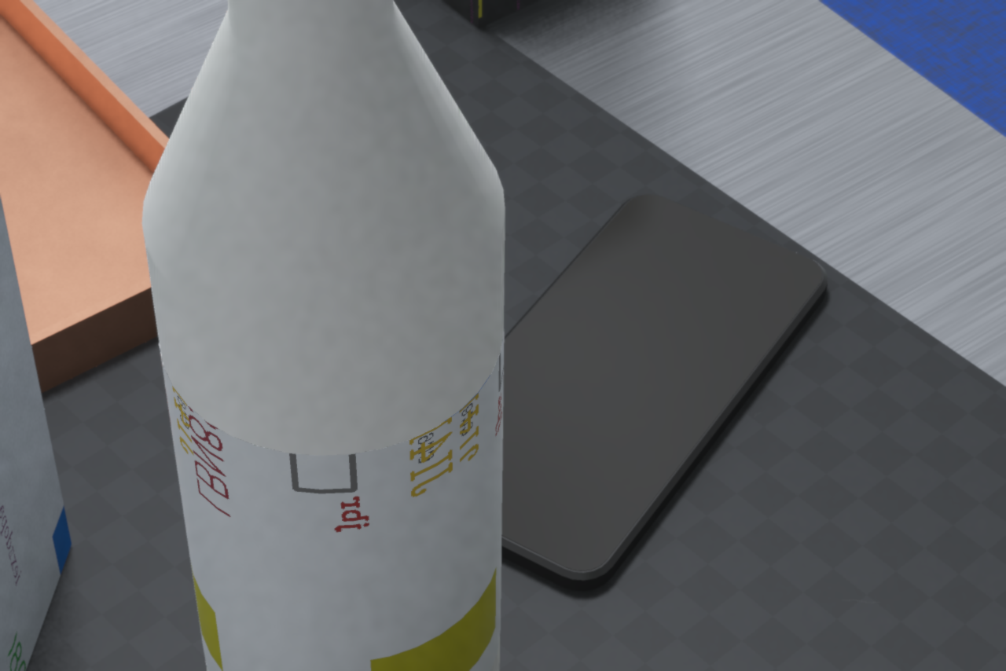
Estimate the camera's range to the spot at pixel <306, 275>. Depth: 44.1 centimetres.
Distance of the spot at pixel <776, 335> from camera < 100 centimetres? yes
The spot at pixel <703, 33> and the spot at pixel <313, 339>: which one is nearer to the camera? Looks like the spot at pixel <313, 339>.
